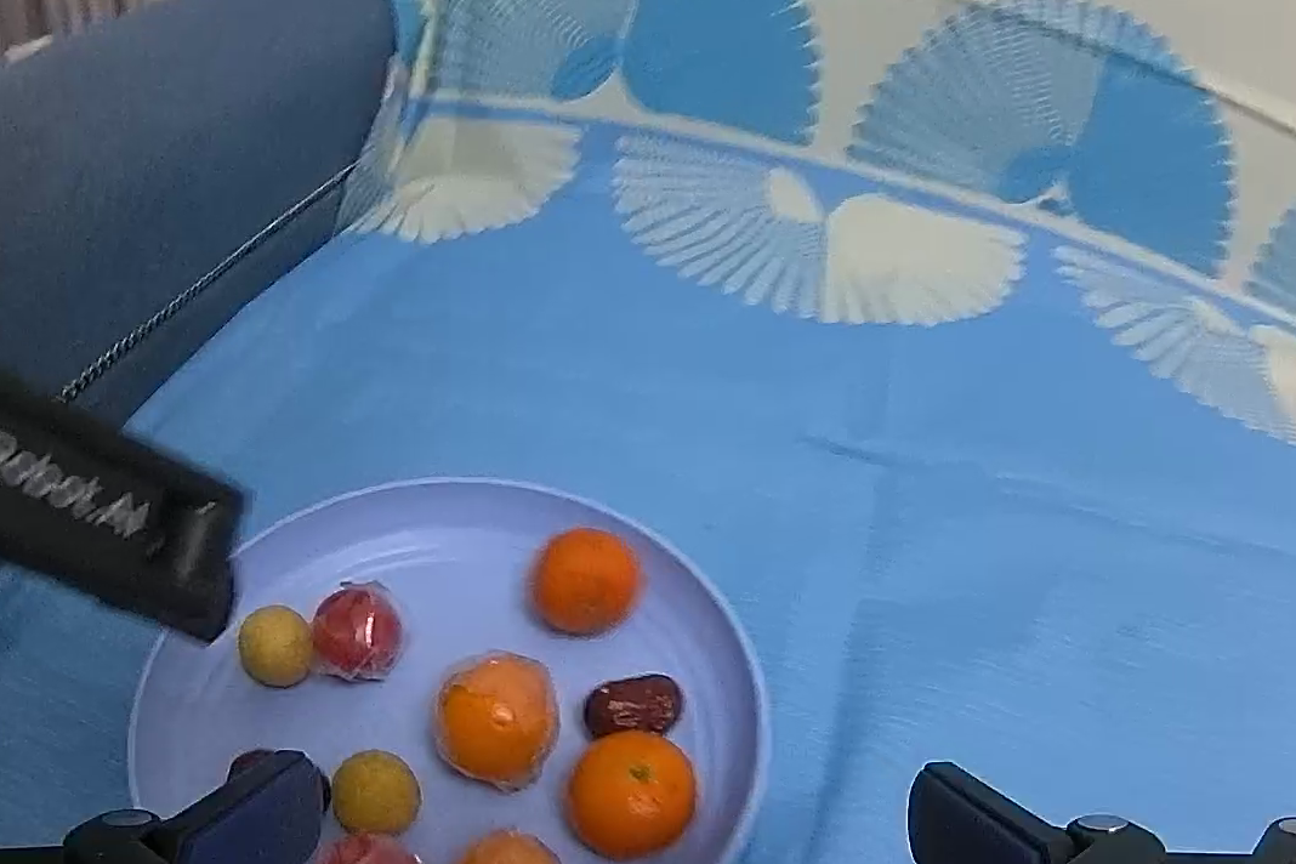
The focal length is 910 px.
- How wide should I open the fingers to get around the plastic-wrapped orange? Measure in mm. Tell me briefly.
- The width of the plastic-wrapped orange is 38 millimeters.
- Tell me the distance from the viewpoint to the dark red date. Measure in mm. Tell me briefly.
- The dark red date lies at roughly 281 millimeters from the camera.
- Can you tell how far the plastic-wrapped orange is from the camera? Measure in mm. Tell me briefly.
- The plastic-wrapped orange lies at roughly 258 millimeters from the camera.
